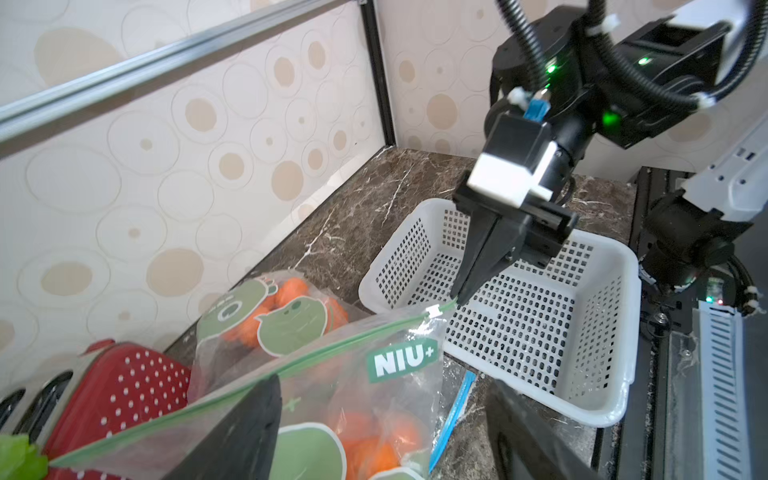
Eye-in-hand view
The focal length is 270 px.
For a student exercise: find the displacement, in the gripper frame, from the fingertips to the blue zip strip @ (460, 402). (Unit: m) Return JSON. Use signs: + is right and down and forward. Answer: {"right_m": 0.117, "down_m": 0.293, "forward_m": 0.190}
What's the forward offset of the white perforated basket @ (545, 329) from the fingertips along the tool axis? (Unit: m) Return JSON. Answer: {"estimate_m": 0.266}
How far across, left or right, is the bag @ (273, 314) from the jaws? (Unit: m) Return JSON. Positive means right. Answer: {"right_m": -0.183}
How far is the white perforated basket laterally from where the fingertips are? (Unit: m) Return JSON. Use signs: + is right. Answer: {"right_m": 0.268}
distance from camera to the bag @ (273, 314)? (Unit: m) Return JSON. Answer: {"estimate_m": 0.457}
